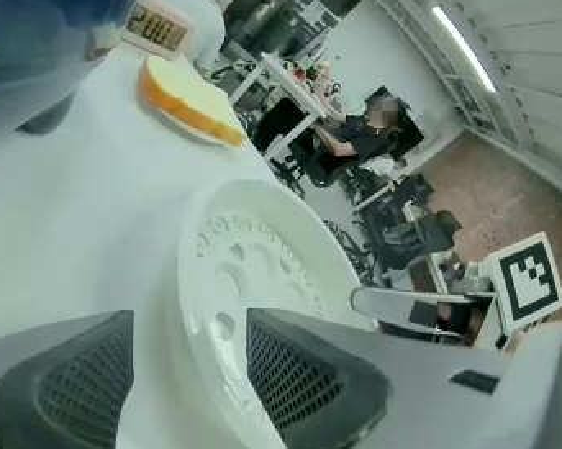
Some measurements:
<question>How far does the point at pixel column 264, row 263 lie from the point of view of this shot in millimetres?</question>
<answer>230 millimetres.</answer>
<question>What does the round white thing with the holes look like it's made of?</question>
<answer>It looks like it's made of white plastic.</answer>
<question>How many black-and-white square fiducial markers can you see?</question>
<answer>Just one</answer>
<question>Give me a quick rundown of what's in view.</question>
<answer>A gripper with two dark ribbed fingertips is over a white table, next to a round white dish-like item with holes and raised marks. A bread-like slice and a small digital display sit further along the table. Behind it is a workspace with desks, office chairs and someone seated in dark clothes.</answer>
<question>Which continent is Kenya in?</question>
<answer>Kenya is in Africa.</answer>
